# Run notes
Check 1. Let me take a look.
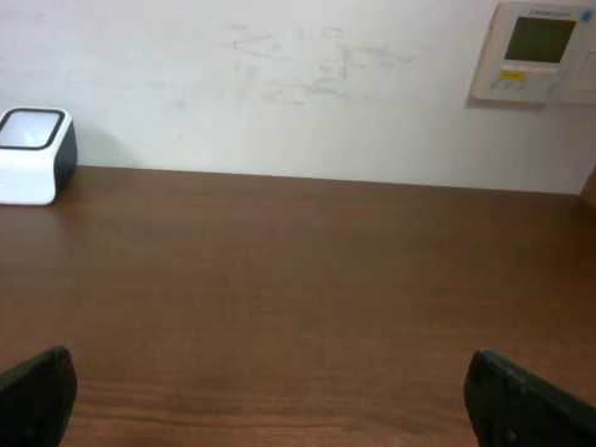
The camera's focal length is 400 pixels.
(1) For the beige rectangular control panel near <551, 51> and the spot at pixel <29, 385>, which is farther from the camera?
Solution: The beige rectangular control panel near <551, 51> lies farther out.
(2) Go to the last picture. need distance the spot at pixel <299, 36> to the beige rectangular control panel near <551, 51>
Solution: That's roughly 355 mm.
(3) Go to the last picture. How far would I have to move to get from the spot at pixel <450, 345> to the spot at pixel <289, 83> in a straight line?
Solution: Somewhere around 395 mm.
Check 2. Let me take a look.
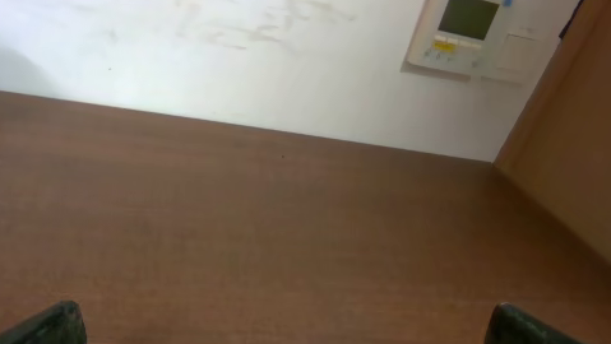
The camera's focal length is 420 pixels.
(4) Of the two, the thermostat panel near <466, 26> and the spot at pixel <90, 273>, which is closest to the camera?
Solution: The spot at pixel <90, 273> sits closer.
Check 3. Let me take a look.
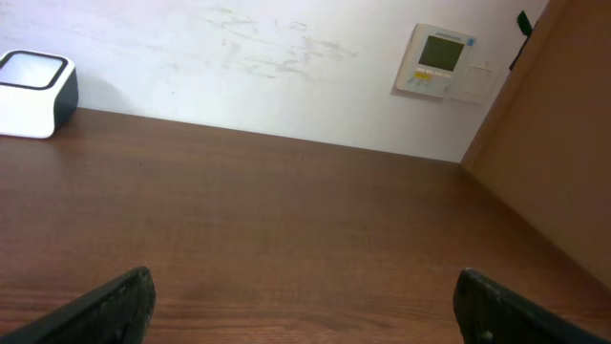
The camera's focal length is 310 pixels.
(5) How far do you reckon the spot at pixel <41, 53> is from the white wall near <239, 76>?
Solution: About 300 mm apart.
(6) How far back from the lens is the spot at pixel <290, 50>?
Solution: Maybe 559 mm.
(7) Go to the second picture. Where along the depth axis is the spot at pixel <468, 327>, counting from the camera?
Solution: Estimated at 368 mm.
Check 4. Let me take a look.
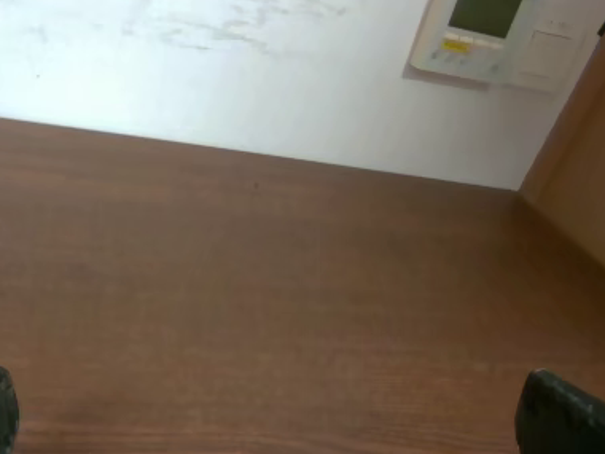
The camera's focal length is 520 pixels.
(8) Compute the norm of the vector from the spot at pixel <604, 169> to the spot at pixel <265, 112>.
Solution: The distance is about 429 mm.
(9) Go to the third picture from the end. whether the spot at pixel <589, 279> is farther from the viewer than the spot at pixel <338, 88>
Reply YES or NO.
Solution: NO
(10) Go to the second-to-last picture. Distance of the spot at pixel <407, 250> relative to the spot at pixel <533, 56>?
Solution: roughly 514 mm
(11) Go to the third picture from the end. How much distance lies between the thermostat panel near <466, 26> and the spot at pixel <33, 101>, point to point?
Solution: Straight line: 622 mm.
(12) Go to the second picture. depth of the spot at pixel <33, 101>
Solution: 528 mm.
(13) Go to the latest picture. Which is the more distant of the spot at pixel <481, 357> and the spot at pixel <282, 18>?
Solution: It would be the spot at pixel <282, 18>.
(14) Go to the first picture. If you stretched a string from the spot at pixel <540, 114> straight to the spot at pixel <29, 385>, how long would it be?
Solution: My estimate is 721 mm.
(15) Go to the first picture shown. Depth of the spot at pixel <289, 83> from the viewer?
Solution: 566 mm, roughly.
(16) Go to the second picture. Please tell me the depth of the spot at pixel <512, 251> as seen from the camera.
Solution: That's 507 mm.
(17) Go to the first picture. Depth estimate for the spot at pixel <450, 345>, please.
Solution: Maybe 353 mm.
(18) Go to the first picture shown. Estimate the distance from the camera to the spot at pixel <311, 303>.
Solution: I'd say 377 mm.
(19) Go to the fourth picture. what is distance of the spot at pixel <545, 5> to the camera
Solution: Somewhere near 637 mm.
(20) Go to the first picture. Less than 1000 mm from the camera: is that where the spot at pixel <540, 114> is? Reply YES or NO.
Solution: YES
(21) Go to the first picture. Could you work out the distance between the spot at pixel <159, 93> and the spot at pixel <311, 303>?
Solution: Around 373 mm.
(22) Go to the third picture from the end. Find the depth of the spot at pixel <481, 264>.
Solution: About 466 mm.
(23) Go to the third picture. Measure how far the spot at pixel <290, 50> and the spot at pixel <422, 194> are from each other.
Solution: 356 mm
